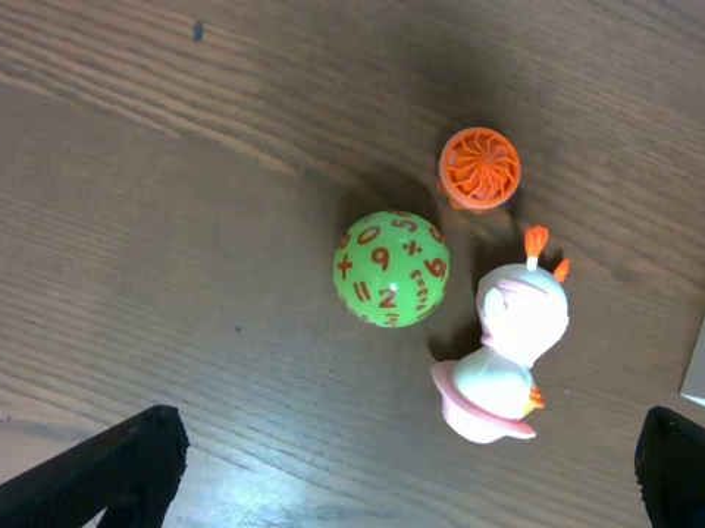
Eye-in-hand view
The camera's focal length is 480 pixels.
| width of the green ball-like toy at (391, 255) in scene | 2.4 inches |
| width of the small orange round toy at (479, 162) | 2.1 inches |
| measured depth of the green ball-like toy at (391, 255) | 9.5 inches |
